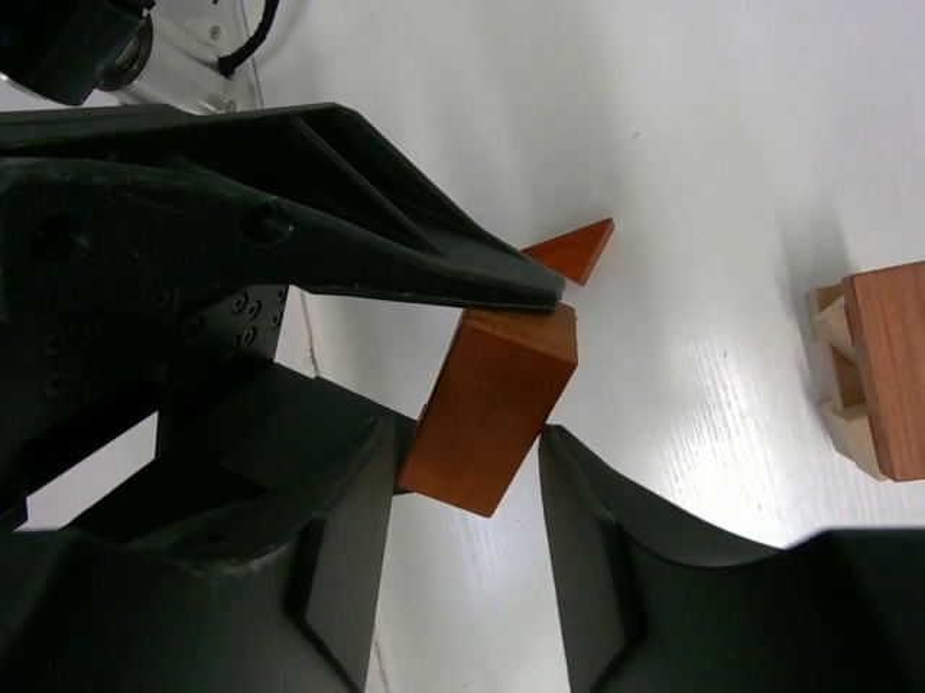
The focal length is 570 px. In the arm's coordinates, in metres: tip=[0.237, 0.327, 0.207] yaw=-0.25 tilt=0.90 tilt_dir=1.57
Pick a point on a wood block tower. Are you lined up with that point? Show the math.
Wood block tower: pixel (880, 368)
Going straight down, the gripper lands at: (463, 435)
Offset right in the image ≈ 0.140 m
Offset up in the image ≈ 0.016 m
Image right, in the arm's axes = (cos(yaw), sin(yaw)) = (cos(-0.25), sin(-0.25)) = (0.969, -0.247)
Image up, in the arm's axes = (-sin(yaw), cos(yaw)) = (0.247, 0.969)
Move = offset right × image right + offset up × image up = 0.140 × (0.969, -0.247) + 0.016 × (0.247, 0.969) = (0.140, -0.019) m
New position = tip + move = (0.237, 0.327) + (0.140, -0.019) = (0.377, 0.308) m
Distance to move = √(0.140² + (-0.019)²) = 0.141 m
Lined up (within 0.02 m)? 0.141 ≥ 0.02, so no
